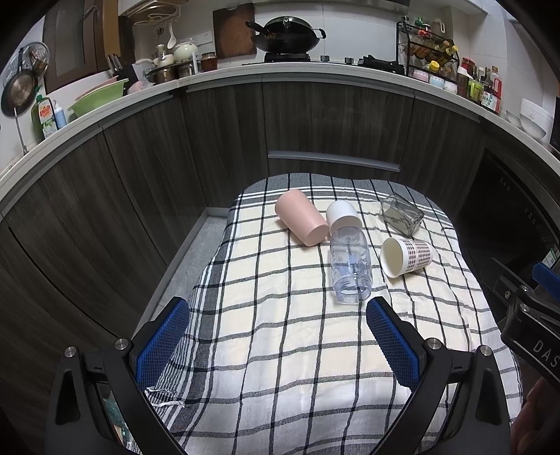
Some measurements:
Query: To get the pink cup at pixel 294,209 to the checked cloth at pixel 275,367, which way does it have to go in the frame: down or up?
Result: Down
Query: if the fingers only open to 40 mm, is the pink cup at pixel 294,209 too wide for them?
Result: Yes
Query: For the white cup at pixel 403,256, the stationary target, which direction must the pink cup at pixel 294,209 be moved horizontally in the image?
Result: Right
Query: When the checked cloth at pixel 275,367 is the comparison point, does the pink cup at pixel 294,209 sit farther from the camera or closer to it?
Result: Farther
